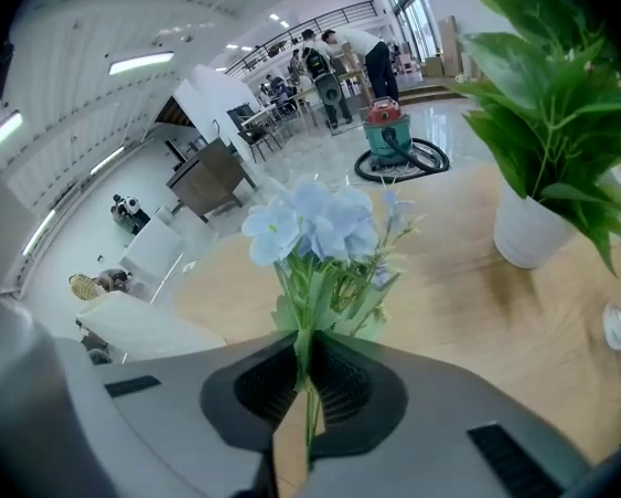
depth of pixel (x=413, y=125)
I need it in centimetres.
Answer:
Approximately 140.3 centimetres.
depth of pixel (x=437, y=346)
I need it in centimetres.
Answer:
Approximately 12.7 centimetres.
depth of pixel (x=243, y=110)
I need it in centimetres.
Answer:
Approximately 363.1 centimetres.
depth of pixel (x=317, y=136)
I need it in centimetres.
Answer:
Approximately 237.0 centimetres.
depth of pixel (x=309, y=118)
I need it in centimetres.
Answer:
Approximately 281.0 centimetres.
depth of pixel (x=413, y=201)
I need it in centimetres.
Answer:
Approximately 24.5 centimetres.
